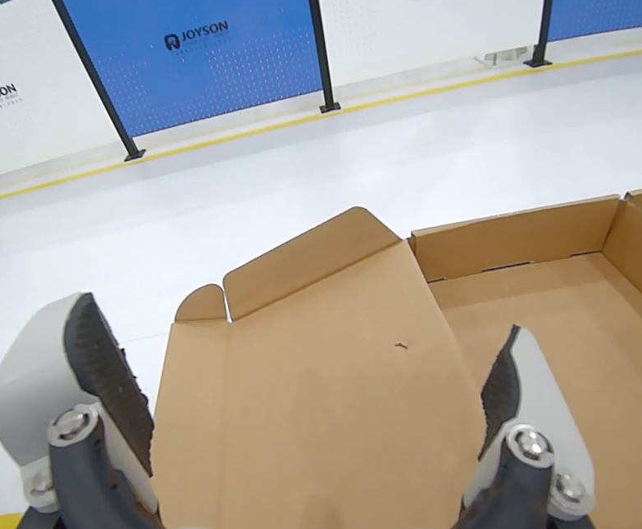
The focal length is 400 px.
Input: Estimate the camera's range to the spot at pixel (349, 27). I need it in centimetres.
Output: About 265.0 centimetres
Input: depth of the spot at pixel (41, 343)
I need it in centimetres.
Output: About 9.1 centimetres
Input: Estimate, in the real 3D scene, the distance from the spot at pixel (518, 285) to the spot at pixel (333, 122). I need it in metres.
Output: About 2.429 metres
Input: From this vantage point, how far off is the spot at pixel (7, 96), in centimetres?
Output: About 259.5 centimetres
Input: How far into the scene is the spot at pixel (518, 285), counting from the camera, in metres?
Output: About 0.409 metres
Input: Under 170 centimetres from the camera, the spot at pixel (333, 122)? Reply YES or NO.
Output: NO
